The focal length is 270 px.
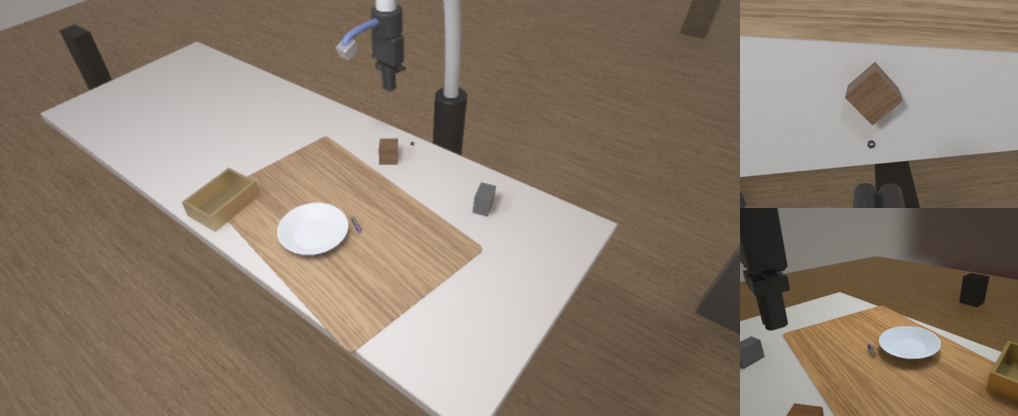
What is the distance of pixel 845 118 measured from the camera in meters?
0.35

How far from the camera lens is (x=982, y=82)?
33.7 cm

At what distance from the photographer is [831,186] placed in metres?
1.47

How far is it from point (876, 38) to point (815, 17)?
0.241ft

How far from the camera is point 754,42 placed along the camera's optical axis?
30.7 centimetres

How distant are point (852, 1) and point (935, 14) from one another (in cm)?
9.3

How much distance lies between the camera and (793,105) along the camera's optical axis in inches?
13.30

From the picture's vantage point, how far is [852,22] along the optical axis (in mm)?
301

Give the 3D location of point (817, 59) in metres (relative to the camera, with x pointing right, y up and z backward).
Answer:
(-0.074, 0.054, -0.317)

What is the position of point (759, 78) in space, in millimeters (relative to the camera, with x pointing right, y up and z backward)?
(-147, 31, -323)

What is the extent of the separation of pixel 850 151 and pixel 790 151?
0.08m

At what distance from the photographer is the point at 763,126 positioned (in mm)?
347

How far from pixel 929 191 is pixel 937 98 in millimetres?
1287

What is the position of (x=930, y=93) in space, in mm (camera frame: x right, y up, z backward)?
(65, 13, -339)

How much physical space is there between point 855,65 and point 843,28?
1.75 inches

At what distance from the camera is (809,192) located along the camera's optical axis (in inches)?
58.32

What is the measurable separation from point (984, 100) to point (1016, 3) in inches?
4.65

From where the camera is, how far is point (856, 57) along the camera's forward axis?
31.9cm
